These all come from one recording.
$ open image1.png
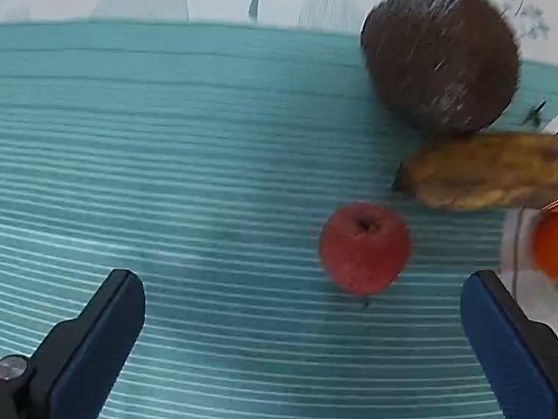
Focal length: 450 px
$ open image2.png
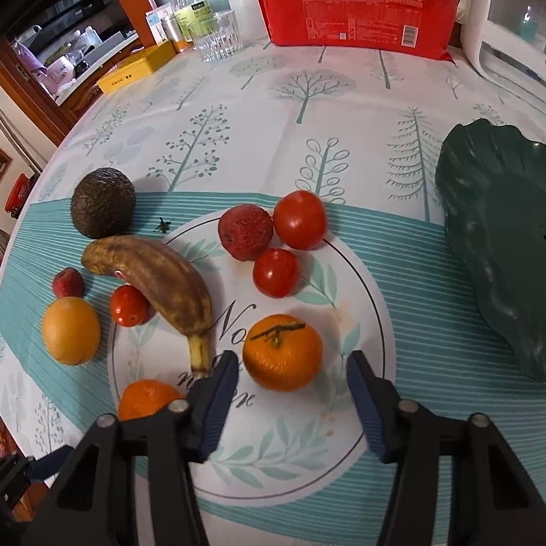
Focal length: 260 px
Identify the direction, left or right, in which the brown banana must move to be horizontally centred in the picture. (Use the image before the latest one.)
left

